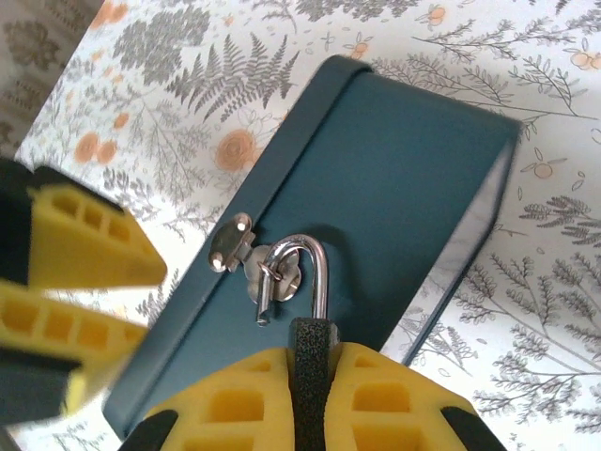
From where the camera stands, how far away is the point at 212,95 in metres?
0.356

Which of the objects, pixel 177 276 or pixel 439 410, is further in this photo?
pixel 177 276

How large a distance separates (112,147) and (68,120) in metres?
0.113

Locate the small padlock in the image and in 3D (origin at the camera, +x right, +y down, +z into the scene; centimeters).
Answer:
(318, 276), at (0.4, 1.4, 10.3)

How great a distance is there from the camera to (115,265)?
16.7 centimetres

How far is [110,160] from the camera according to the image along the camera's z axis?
0.395 m

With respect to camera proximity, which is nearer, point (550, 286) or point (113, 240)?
point (113, 240)

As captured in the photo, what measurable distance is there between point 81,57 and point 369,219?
1.785ft

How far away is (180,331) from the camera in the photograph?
0.130 meters

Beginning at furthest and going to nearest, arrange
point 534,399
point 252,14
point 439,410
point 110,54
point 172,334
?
point 110,54
point 252,14
point 534,399
point 172,334
point 439,410

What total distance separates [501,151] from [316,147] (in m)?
0.059

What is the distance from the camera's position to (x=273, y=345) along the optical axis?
119 mm

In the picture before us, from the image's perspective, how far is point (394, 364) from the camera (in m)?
0.080

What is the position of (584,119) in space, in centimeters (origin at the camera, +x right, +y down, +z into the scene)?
(16.7, -6.2, 21.5)

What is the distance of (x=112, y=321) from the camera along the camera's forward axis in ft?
0.445

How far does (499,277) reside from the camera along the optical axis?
0.684 feet

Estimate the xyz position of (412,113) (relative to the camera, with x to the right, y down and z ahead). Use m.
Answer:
(0.036, -0.037, 0.120)

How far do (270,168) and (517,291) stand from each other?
159 millimetres

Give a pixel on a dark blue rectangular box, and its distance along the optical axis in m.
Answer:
(404, 160), 0.117 m
